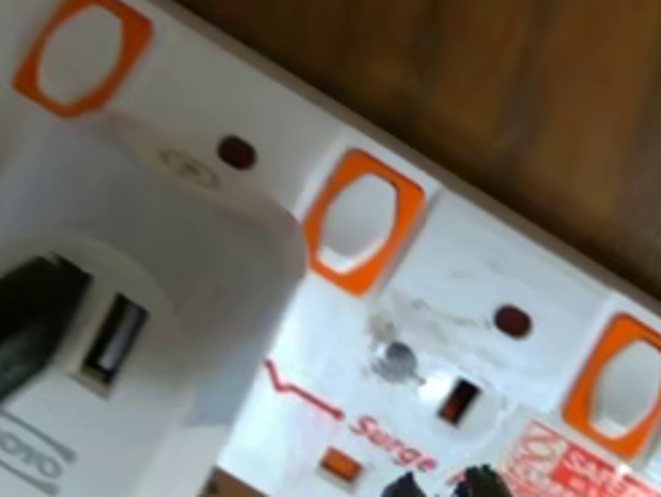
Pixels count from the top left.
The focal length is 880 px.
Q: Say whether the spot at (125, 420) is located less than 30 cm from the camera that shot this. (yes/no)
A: Yes
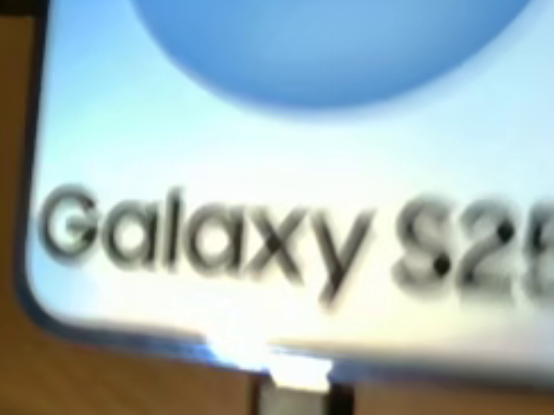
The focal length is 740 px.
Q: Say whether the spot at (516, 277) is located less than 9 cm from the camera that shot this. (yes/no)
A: Yes
